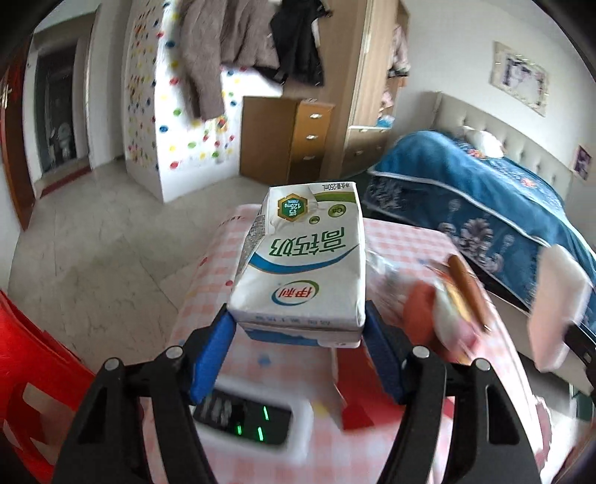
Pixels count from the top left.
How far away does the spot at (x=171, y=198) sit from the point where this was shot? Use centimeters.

121.1 cm

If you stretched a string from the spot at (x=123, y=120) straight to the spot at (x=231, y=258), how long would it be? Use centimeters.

182.8 cm

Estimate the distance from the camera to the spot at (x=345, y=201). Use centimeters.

14.2 cm

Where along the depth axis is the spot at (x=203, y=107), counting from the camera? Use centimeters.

90.4 cm

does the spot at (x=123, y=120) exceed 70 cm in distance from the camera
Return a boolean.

true

